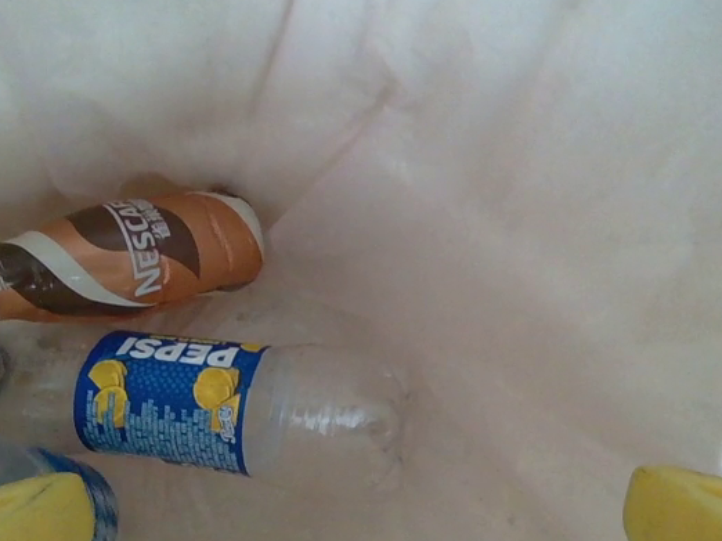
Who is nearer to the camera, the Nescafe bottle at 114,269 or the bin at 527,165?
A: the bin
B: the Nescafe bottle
A: the bin

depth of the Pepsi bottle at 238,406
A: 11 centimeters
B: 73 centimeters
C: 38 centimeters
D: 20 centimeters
D: 20 centimeters

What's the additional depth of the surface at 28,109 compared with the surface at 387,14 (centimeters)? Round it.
4 centimeters.

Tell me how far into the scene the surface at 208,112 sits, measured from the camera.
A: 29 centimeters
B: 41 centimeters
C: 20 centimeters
C: 20 centimeters

